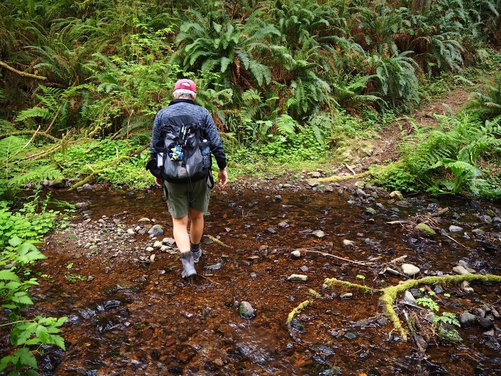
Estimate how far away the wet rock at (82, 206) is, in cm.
577.7
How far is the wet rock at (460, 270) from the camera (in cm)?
386.5
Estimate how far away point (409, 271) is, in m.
3.865
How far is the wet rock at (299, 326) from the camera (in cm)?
303.7
